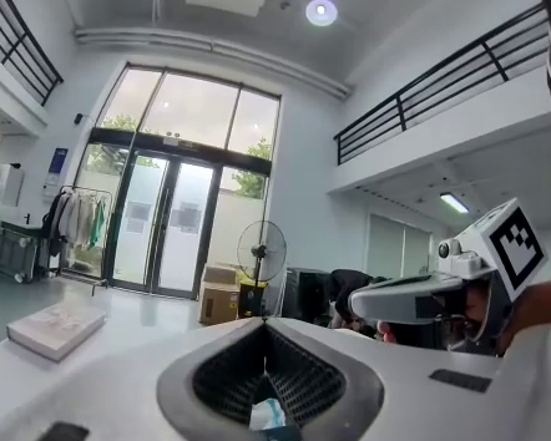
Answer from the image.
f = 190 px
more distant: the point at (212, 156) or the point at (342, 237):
the point at (342, 237)
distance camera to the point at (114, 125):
2.67 meters
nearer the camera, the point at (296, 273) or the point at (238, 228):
the point at (296, 273)
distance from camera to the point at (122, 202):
2.65 meters
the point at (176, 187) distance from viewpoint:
3.05 meters
